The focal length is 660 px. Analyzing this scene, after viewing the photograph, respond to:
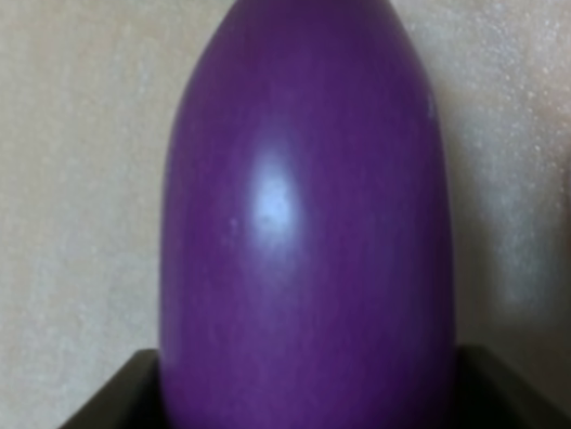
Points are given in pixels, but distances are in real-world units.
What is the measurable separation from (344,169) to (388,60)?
18 millimetres

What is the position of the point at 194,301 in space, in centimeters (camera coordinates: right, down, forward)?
(-1.3, 1.2, 9.2)

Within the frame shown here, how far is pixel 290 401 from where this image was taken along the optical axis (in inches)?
3.39

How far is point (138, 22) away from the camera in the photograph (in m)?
0.136

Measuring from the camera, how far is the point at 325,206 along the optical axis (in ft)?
0.277

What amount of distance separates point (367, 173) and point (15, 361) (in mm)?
98

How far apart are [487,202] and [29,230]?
98mm

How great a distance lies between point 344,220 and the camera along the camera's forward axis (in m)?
0.085

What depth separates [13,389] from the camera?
14.4cm

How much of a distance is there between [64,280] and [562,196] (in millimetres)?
110

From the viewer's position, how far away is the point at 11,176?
0.137 metres

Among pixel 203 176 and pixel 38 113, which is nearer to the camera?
pixel 203 176

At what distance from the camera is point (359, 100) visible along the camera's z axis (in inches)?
3.41

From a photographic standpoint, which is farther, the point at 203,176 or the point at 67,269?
the point at 67,269

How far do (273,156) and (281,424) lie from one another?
0.035 meters

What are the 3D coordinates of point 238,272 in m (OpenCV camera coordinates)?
(-0.006, 0.008, 0.087)

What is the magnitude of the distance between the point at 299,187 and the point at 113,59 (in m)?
0.070

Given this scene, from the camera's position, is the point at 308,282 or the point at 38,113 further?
the point at 38,113

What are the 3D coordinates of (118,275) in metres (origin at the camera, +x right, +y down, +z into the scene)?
(-0.036, 0.013, 0.143)

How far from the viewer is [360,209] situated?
0.085 m

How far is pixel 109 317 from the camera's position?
145 millimetres
